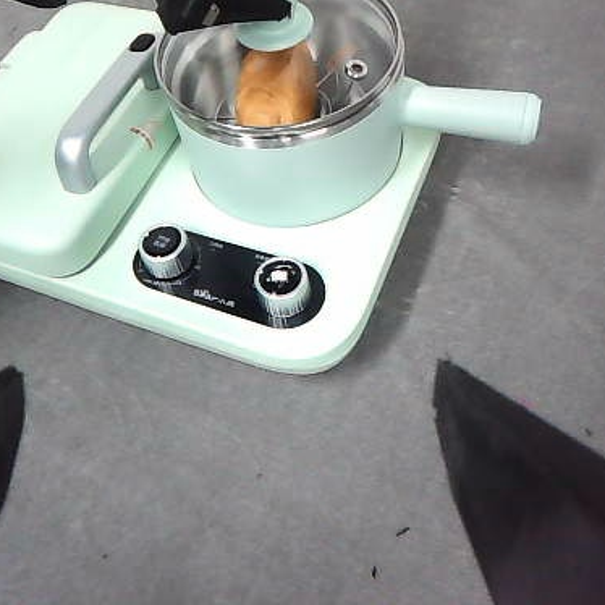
**Question:** Ranking the objects by how close they appear to the image's bottom edge, closest first, does the knob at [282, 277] rank above the orange-brown potato?
**Answer:** Yes.

**Question:** If you spun the picture half a turn, which of the orange-brown potato or the knob would sit lower in the frame?
**Answer:** The orange-brown potato.

